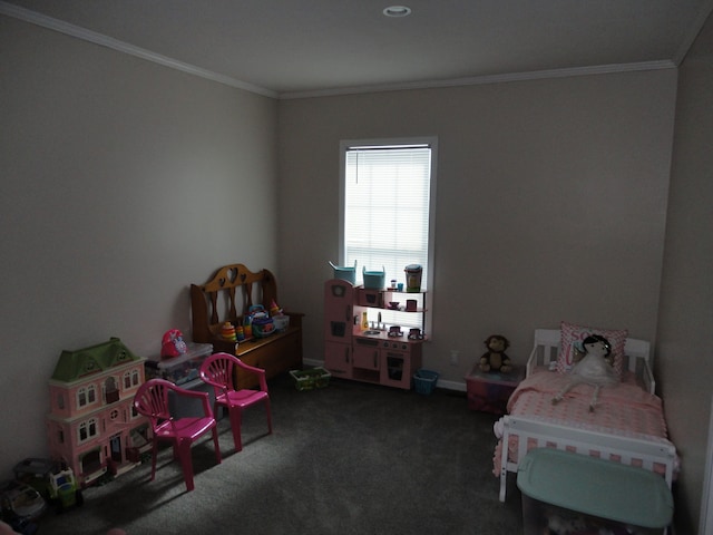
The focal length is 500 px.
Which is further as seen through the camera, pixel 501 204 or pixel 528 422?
pixel 501 204

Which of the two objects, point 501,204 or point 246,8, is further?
point 501,204

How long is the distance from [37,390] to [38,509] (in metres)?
0.68

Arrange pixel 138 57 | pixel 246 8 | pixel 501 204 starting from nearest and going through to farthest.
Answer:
pixel 246 8, pixel 138 57, pixel 501 204

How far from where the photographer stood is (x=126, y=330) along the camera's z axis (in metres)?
3.56

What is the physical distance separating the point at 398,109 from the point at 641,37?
2.02m

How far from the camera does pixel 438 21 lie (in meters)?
2.85

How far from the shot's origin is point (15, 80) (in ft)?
9.07

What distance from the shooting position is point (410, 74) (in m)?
4.11

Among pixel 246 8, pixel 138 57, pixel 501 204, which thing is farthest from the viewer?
pixel 501 204

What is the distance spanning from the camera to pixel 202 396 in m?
3.25

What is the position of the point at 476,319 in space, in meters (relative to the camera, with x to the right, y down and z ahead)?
(1.08, 0.47, 4.46)

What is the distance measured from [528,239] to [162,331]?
3084 mm

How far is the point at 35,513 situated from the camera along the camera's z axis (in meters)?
2.64

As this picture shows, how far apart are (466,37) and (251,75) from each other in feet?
6.34

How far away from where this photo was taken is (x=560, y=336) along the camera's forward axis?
4.03 metres

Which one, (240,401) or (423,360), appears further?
(423,360)

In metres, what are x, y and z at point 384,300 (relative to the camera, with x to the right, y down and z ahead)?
(0.27, 0.31, 4.70)

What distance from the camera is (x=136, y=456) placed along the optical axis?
3.25 m

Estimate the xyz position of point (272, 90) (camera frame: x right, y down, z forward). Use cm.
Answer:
(-83, -174, 489)

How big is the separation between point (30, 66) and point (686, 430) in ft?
13.1

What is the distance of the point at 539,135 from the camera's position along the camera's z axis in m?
4.09

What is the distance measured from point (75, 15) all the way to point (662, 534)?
3.95 meters
